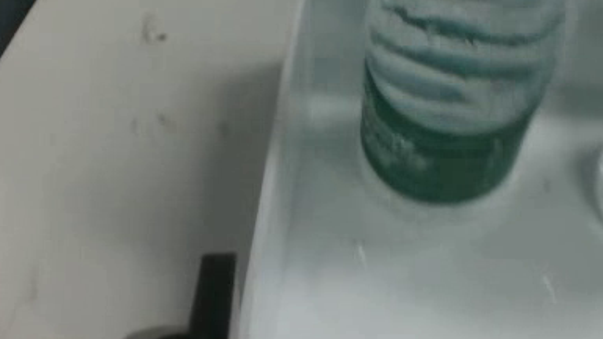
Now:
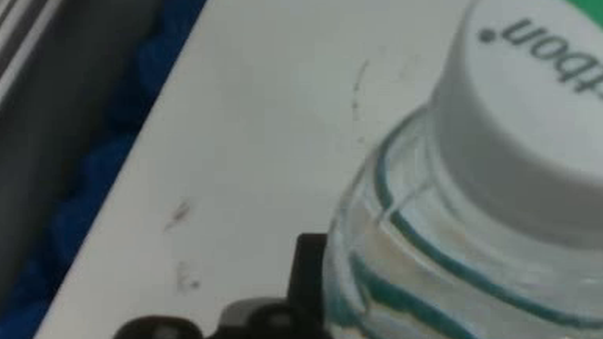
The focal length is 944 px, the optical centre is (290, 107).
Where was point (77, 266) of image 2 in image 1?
[35, 13]
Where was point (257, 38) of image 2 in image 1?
out of view
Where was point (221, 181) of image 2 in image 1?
out of view
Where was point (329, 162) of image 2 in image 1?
out of view
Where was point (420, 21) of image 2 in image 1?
out of view
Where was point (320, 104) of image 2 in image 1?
out of view
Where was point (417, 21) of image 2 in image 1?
out of view
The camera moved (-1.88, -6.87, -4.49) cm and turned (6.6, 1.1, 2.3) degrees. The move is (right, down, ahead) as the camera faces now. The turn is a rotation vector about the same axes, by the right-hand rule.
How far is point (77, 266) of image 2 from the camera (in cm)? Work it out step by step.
Match in image 1: (35, 13)
Lens distortion: small
With the camera's turn undone = (35, 13) rotated by (-6.6, -1.1, -2.3) degrees = (15, 132)
Disparity in y = 132 − 266 = -134 px
Pixels from centre = 132 − 107 = 25 px
Depth = (focal length × move down − pixels from centre × move ahead) / disparity = (944 × (-6.87) − 25 × (-4.49)) / (-134) = (-6485.28 − (-112.25)) / (-134) = -6373.03 / (-134) = 47.6 cm
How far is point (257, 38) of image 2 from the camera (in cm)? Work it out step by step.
Match in image 1: out of view, so can't triangulate
Depth ≈ 54.9 cm
